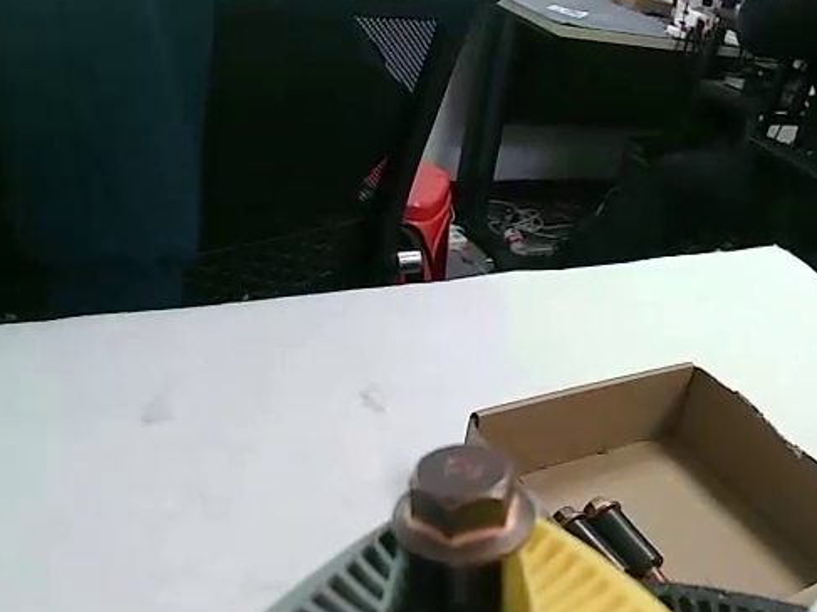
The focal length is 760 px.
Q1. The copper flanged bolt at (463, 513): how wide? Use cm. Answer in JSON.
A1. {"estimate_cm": 2.0}

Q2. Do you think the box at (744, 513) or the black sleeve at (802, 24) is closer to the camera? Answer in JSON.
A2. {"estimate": "box"}

